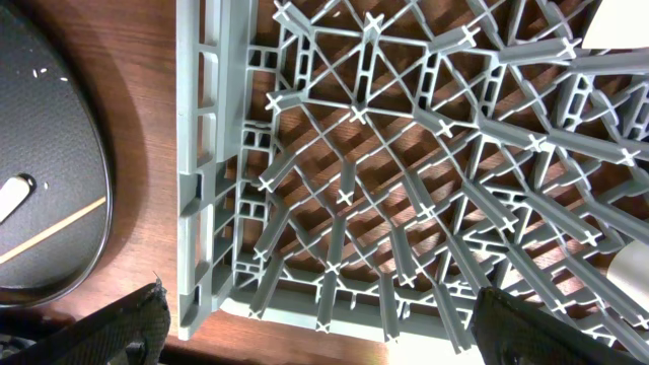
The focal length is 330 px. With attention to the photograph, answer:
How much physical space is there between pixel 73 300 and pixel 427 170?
43.1cm

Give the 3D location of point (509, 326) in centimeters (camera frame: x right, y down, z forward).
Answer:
(4.5, 3.5, 7.8)

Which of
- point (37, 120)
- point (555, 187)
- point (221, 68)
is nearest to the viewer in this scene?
point (221, 68)

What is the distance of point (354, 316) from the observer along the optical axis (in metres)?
0.323

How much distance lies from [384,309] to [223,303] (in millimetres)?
160

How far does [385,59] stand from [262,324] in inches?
11.95

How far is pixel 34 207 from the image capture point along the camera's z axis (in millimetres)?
354

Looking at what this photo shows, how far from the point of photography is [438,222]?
300 millimetres

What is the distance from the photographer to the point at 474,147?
27.4 cm

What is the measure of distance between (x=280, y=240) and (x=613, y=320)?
0.319 meters

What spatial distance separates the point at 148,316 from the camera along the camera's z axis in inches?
3.32

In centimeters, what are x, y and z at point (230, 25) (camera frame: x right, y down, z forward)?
(-6.3, -10.8, 22.8)

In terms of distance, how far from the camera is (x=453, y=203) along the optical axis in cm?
29.6

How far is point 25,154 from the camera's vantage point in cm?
33.6

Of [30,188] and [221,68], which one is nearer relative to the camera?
[221,68]

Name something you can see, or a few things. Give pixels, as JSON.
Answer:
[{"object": "lattice", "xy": [203, 152]}]

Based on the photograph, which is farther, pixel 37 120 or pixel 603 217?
pixel 37 120

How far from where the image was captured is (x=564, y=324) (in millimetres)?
69
